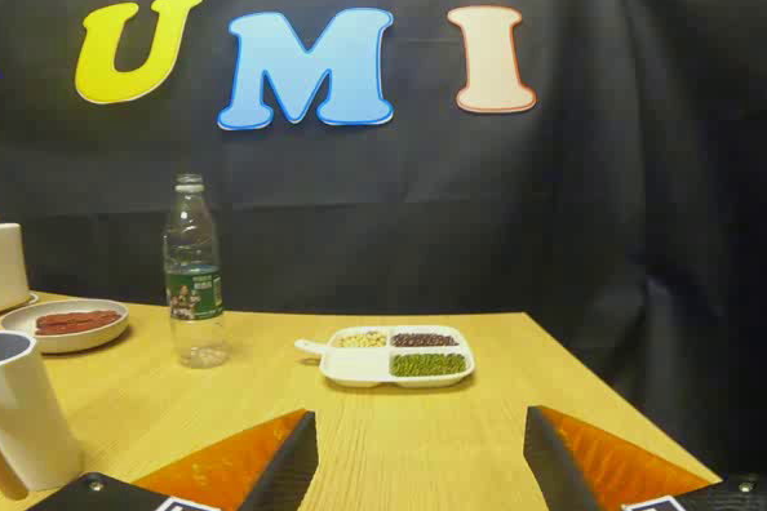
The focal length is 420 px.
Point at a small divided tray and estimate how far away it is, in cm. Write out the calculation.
Position in the image: (358, 367)
Opposite edges: (319, 356), (473, 356)
Size in the image = 473 − 319 = 154 px
True size ≈ 16.2 cm
Depth = focal length × true size / size in the image = 420 × 16.2 / 154 = 44.2 cm
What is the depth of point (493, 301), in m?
0.807
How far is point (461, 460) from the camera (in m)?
0.262
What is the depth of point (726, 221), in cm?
61.3
